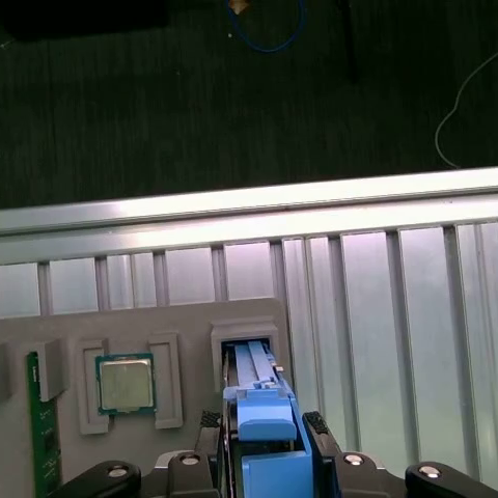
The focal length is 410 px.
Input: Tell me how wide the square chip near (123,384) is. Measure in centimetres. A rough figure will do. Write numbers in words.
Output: four centimetres
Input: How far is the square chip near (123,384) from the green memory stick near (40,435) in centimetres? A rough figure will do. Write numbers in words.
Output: six centimetres
